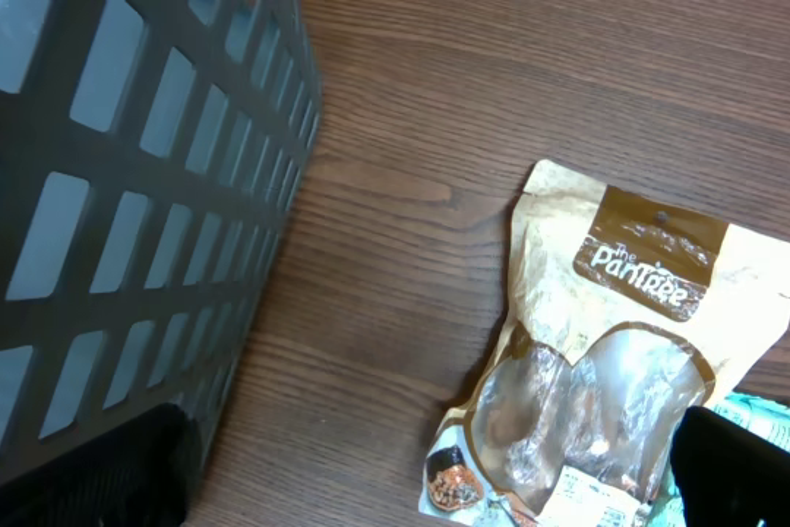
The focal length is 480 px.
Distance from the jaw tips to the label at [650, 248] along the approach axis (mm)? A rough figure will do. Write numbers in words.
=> one hundred sixty-nine millimetres
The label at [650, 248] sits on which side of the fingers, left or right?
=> right
